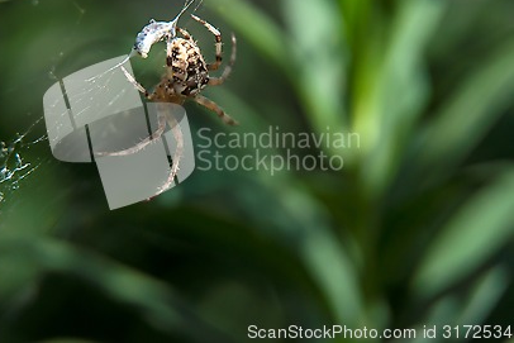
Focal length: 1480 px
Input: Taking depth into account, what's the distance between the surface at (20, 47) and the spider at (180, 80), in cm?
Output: About 6.2 cm.
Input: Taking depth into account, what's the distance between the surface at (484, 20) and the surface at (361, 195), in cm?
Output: About 9.9 cm.
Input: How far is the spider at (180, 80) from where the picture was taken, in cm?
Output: About 22.9 cm.
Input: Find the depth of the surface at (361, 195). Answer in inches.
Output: About 9.2 in.
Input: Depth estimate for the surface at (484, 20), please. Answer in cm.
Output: About 32.1 cm.
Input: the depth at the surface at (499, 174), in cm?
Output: About 24.7 cm.
